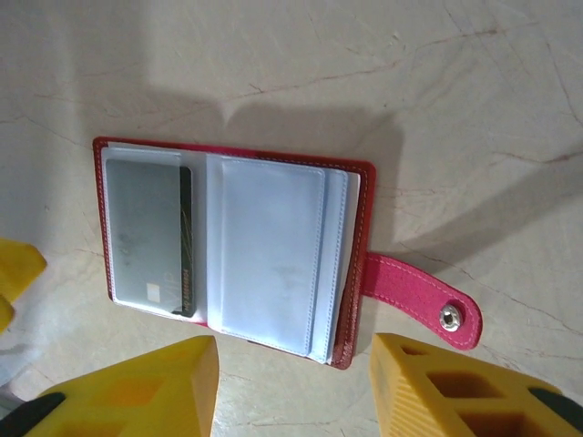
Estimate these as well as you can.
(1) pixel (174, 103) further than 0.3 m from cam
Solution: no
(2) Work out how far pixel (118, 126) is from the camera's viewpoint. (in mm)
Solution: 202 mm
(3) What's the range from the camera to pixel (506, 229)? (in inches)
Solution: 5.7 in
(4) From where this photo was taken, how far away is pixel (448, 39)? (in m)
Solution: 0.138 m
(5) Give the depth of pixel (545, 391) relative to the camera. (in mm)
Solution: 62 mm
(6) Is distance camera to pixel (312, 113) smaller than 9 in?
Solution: yes
